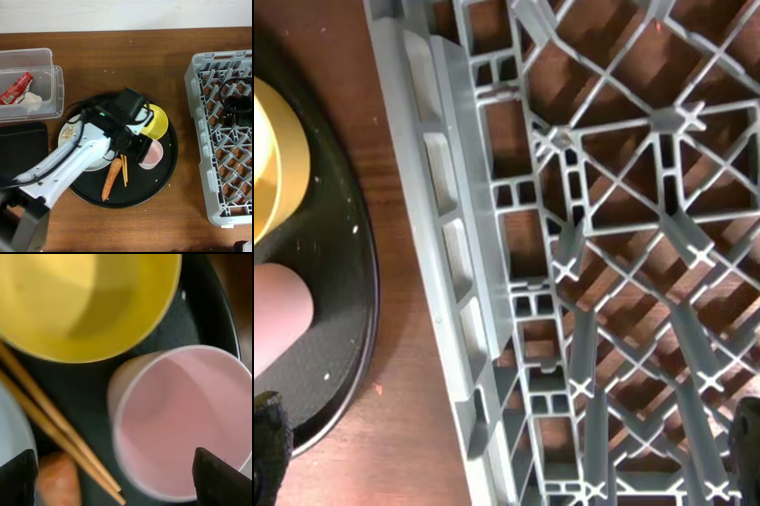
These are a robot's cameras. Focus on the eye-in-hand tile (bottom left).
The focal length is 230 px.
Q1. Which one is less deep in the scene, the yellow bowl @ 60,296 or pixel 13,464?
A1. The closer one is pixel 13,464.

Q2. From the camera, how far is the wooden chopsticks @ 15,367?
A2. About 16.3 cm from the camera.

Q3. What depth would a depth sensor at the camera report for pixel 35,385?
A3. Roughly 16.9 cm from the viewpoint.

